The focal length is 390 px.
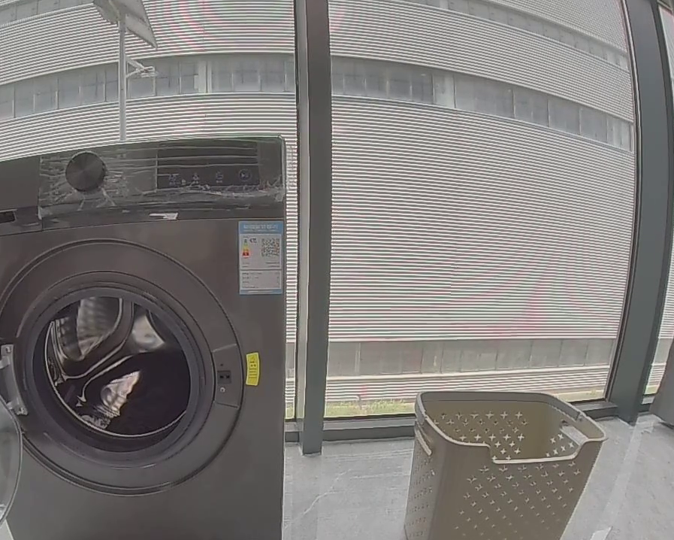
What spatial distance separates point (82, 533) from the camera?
0.536 meters

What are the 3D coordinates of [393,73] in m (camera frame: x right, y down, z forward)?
(0.194, -0.628, 1.246)

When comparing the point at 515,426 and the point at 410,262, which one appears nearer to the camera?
the point at 515,426

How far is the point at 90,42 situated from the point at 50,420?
1183 millimetres

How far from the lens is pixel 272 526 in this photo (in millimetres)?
629

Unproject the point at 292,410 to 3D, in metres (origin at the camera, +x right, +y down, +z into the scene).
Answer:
(-0.143, 0.476, 1.276)

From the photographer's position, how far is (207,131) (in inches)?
46.09

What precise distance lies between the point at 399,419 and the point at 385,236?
653mm

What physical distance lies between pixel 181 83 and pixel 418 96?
0.741 m

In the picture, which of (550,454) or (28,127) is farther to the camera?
(28,127)

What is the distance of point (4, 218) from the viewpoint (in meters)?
0.473

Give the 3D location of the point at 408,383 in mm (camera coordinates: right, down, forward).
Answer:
(266, 395, 1382)

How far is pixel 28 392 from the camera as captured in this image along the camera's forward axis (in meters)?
0.505

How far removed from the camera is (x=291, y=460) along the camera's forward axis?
112.2 cm

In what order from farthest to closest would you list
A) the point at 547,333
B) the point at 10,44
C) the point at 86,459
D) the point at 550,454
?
the point at 547,333
the point at 10,44
the point at 550,454
the point at 86,459

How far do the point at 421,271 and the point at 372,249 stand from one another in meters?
0.192

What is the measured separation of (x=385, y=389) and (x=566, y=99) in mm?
1300

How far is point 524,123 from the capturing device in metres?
1.387

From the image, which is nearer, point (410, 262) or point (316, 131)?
point (316, 131)

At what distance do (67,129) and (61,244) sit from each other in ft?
2.685

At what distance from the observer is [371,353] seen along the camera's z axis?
1332 millimetres

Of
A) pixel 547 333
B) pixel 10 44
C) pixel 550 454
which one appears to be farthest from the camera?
pixel 547 333

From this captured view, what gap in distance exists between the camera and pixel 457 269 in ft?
4.508
